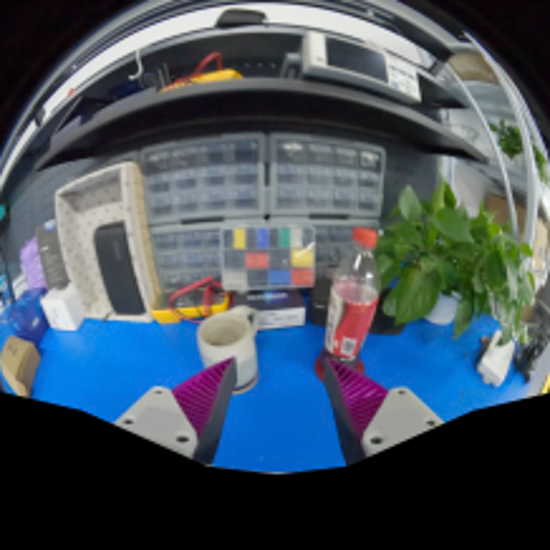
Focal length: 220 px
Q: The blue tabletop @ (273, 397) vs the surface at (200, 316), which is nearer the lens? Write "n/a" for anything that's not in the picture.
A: The blue tabletop @ (273, 397)
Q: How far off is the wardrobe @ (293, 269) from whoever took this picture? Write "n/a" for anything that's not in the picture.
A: n/a
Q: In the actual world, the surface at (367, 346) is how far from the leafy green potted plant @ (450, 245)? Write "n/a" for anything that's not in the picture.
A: 0.259 m
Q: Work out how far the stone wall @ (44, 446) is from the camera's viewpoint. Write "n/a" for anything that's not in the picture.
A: n/a
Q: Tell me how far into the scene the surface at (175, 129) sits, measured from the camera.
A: 0.459 m
